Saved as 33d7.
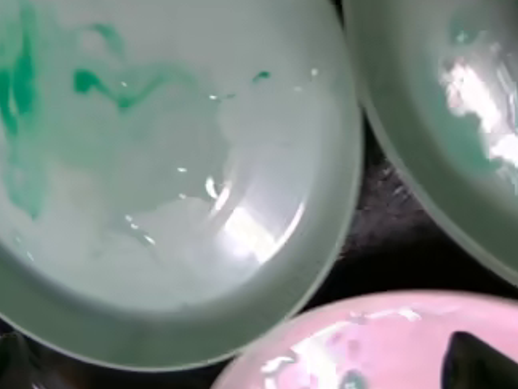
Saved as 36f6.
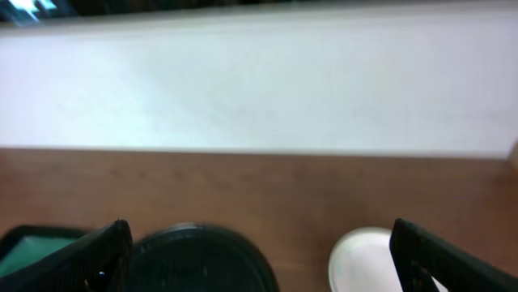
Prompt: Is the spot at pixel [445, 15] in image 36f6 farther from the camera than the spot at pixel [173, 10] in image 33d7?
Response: yes

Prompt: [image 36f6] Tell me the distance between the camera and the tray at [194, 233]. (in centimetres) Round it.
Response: 58 cm

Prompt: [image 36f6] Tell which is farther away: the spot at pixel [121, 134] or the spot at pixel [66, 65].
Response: the spot at pixel [121, 134]

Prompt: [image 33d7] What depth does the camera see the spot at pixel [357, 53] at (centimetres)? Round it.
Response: 14 cm

